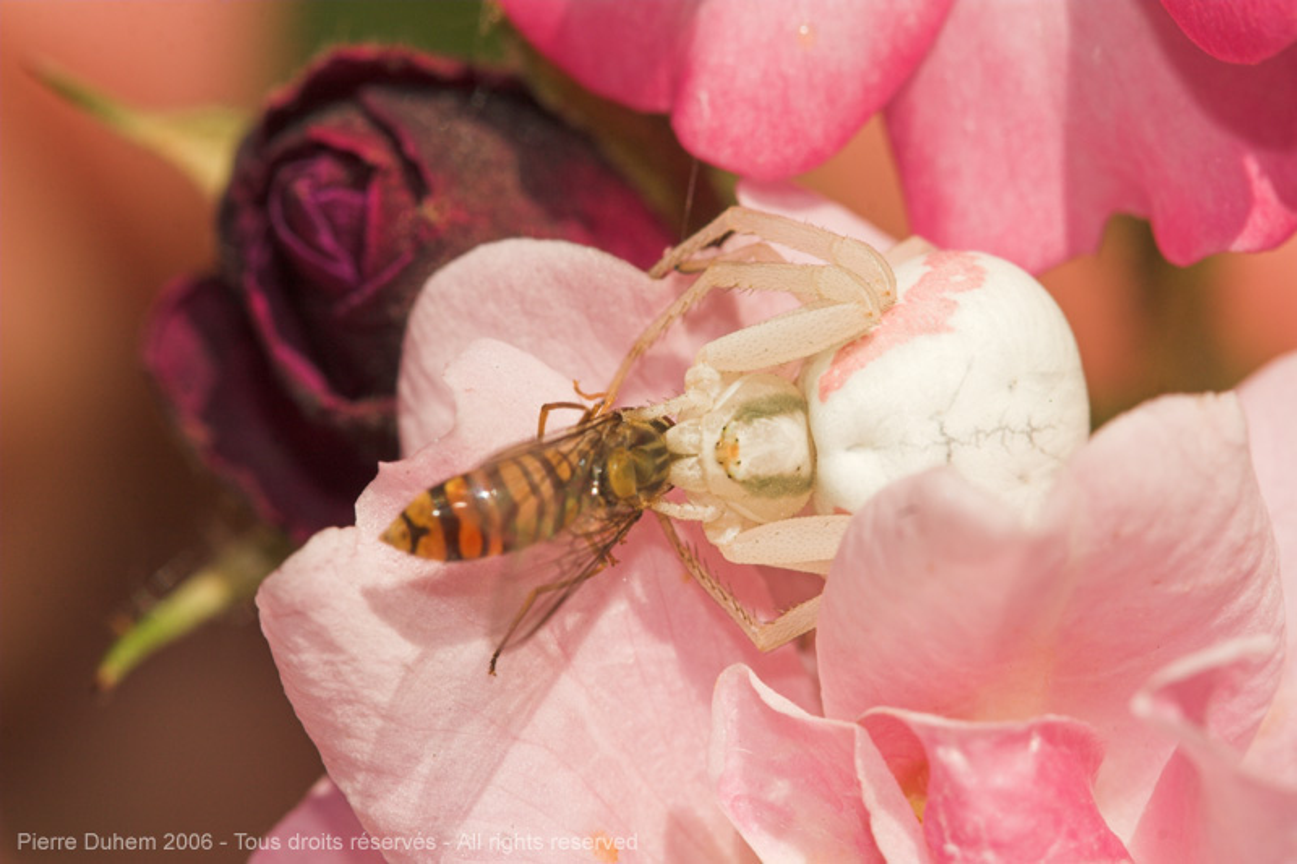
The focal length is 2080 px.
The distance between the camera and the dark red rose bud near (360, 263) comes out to 5 cm.
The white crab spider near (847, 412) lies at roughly 5 cm from the camera.
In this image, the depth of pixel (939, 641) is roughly 4 cm.
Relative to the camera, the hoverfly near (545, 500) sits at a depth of 5 cm.
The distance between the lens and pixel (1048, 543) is 4 cm.
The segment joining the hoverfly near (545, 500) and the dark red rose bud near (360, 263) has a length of 1 cm.
